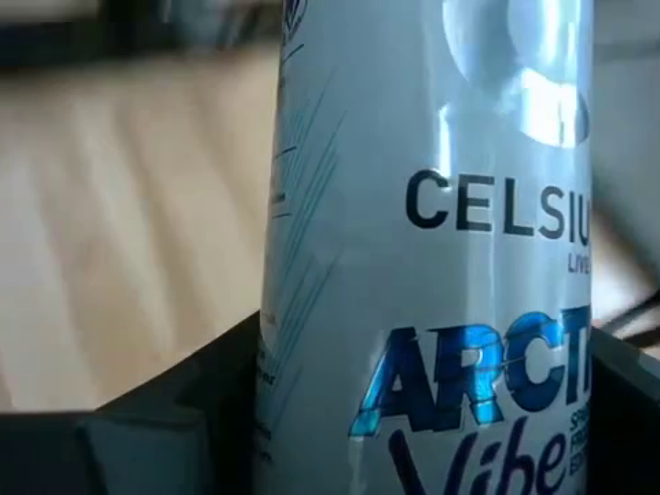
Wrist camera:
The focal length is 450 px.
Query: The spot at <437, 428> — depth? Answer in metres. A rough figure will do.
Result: Its depth is about 0.06 m.
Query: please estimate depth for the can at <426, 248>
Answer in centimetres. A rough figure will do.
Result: 6 cm or so.
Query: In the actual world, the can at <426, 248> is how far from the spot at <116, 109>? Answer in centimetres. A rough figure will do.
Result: About 43 cm, straight-line.
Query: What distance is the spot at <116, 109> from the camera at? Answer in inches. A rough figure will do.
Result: Its depth is about 16 in.
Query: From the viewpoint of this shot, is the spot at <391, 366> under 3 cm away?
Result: No.
